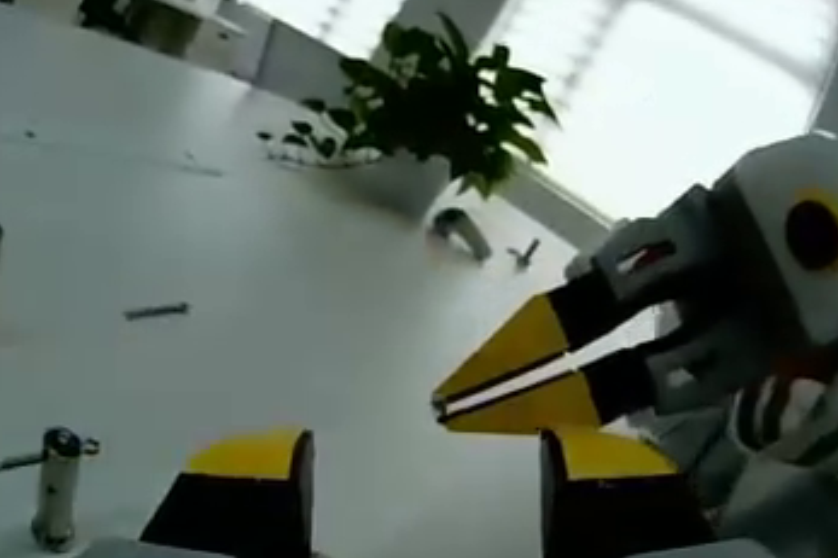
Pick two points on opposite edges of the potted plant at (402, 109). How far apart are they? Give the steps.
Physical span ≈ 36.7 cm
Edges: (355, 58), (477, 192)
Span in the image = √((477 − 355)² + (192 − 58)²) = 181 px
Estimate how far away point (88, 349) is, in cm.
23.2
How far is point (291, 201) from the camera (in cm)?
65.1
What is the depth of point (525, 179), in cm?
264.9
